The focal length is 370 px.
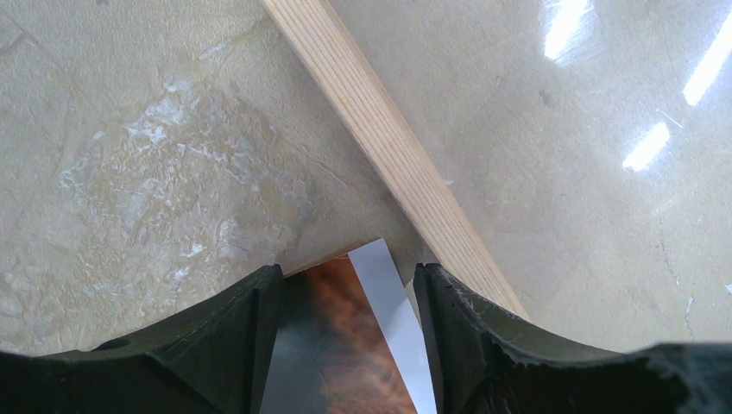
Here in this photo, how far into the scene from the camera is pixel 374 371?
15.9cm

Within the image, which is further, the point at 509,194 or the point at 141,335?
the point at 509,194

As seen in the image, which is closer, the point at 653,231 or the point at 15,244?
the point at 15,244

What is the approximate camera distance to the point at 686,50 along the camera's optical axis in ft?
0.49

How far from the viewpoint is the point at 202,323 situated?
0.278 ft

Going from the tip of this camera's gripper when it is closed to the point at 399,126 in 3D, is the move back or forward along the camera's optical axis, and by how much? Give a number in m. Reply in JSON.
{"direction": "back", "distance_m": 0.023}

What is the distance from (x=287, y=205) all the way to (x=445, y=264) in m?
0.07

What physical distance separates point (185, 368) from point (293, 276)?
0.262 ft

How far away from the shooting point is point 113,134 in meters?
0.14

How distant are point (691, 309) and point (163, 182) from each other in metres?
0.25

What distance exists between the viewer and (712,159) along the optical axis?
0.16 meters

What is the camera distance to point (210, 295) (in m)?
0.15

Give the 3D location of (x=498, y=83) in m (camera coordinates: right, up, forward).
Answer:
(0.050, 0.050, 0.145)

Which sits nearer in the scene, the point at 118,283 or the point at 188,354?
the point at 188,354

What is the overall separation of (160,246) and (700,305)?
0.819 ft

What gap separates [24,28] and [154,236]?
0.267 ft

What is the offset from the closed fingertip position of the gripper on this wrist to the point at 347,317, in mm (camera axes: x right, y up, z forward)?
(-2, -19, 5)

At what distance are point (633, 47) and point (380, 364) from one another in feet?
0.55

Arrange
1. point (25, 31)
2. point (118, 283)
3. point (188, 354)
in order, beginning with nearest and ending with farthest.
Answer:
point (188, 354)
point (25, 31)
point (118, 283)

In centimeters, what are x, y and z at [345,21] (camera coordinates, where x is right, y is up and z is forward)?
(-0.9, 6.9, 13.4)

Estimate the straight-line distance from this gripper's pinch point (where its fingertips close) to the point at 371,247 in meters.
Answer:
0.01

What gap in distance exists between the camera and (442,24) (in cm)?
13.8

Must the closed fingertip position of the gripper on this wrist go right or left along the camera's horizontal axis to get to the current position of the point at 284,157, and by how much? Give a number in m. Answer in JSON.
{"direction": "left", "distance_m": 0.026}

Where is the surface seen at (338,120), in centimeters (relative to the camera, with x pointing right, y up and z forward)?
(-1.2, 3.5, 14.2)

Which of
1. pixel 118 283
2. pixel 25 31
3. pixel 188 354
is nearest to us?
pixel 188 354

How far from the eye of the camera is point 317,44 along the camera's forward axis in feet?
0.39

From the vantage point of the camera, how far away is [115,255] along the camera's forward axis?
145mm
